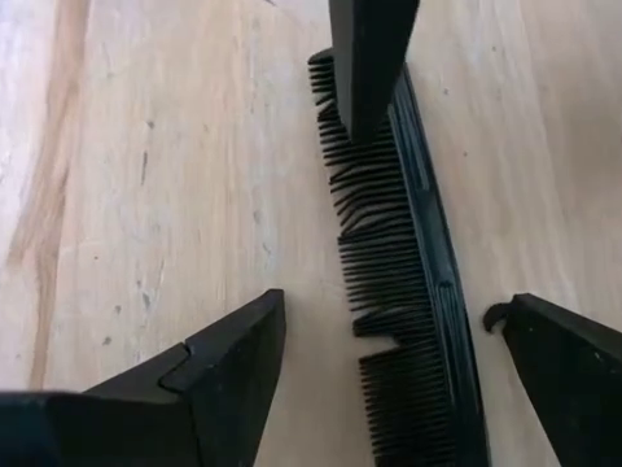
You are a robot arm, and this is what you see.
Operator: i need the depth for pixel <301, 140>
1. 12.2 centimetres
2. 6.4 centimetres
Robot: 1
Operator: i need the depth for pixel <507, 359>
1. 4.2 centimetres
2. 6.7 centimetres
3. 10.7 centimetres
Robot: 3
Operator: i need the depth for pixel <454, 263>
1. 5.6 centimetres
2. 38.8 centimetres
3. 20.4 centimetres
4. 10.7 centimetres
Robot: 4
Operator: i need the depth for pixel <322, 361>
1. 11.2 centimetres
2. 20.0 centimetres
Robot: 1
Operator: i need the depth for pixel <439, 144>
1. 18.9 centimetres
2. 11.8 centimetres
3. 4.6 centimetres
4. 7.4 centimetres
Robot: 2
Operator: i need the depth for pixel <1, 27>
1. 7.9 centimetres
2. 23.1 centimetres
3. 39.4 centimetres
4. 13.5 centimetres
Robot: 4
